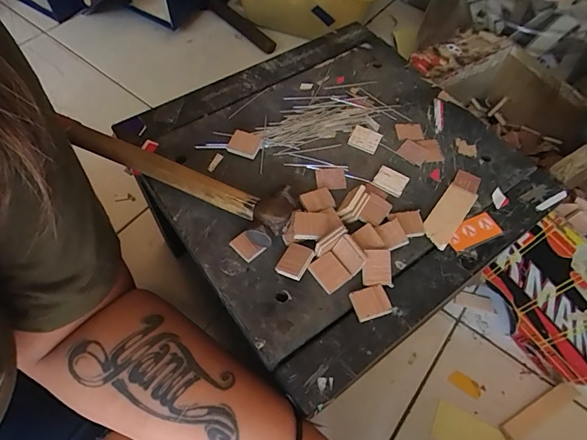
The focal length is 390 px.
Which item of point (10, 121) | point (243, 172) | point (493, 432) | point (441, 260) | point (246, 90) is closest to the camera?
point (10, 121)

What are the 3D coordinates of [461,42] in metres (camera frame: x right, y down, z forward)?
(0.207, -0.219, 0.485)

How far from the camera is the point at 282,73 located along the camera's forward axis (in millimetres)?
380

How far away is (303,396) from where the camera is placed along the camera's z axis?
0.238m

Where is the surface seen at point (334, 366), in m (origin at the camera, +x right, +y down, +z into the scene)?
(0.025, 0.091, 0.247)

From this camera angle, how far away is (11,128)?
0.506ft

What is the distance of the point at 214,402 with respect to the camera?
240 millimetres

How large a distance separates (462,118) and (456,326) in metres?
0.254

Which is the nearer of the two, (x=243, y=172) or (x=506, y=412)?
(x=243, y=172)

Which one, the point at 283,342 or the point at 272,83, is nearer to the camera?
the point at 283,342

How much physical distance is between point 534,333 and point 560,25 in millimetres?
375

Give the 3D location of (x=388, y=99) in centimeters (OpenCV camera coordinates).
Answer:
(8.9, -11.2, 36.7)

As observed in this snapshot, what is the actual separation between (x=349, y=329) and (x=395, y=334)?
31 mm

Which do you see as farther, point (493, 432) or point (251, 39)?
point (251, 39)

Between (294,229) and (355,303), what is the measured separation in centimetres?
6.9

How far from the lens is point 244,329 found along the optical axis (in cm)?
25.8

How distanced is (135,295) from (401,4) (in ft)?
2.564

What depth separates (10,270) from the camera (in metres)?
0.210

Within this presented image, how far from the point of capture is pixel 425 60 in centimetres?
45.4

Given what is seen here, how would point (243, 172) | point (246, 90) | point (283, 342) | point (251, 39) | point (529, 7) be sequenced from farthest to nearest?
point (251, 39)
point (529, 7)
point (246, 90)
point (243, 172)
point (283, 342)

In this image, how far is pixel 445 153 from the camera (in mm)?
344

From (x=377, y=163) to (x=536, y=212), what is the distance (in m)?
0.134

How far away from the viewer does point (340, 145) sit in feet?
1.116
